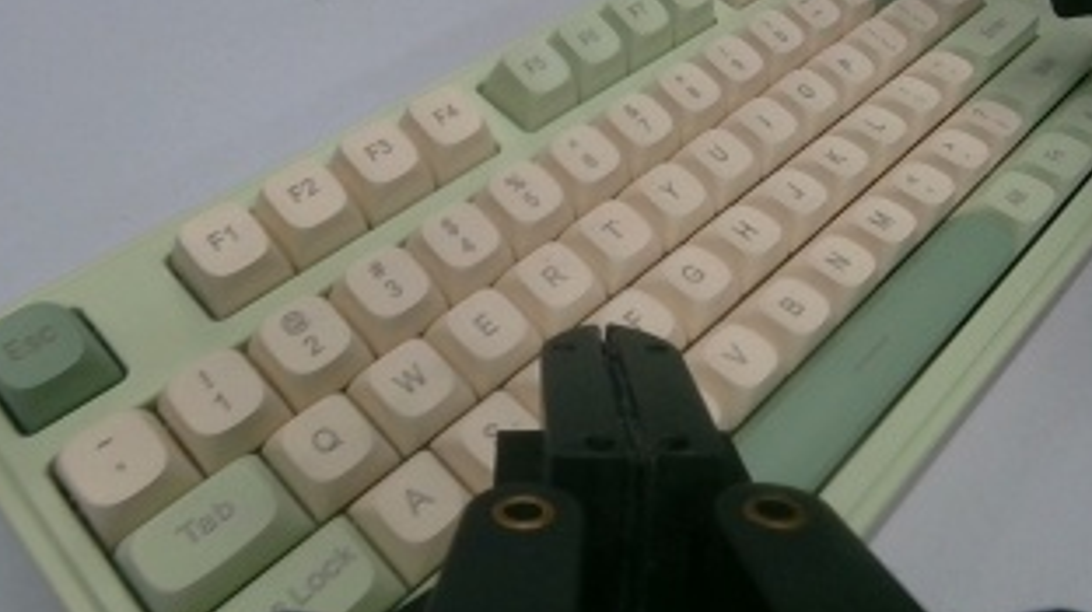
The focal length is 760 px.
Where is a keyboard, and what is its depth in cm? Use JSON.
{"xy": [803, 162], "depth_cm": 18.6}
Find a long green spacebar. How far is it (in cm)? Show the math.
Position in the image: (796, 438)
Opposite edges: (849, 319), (911, 380)
Size in the image = √((911 − 849)² + (380 − 319)²) = 87 px
Real size ≈ 1.7 cm
Distance = focal length × real size ÷ size in the image = 760 × 1.7 ÷ 87 = 14.9 cm
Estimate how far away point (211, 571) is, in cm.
11.9
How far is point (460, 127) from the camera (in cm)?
17.2
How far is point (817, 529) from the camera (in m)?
0.07
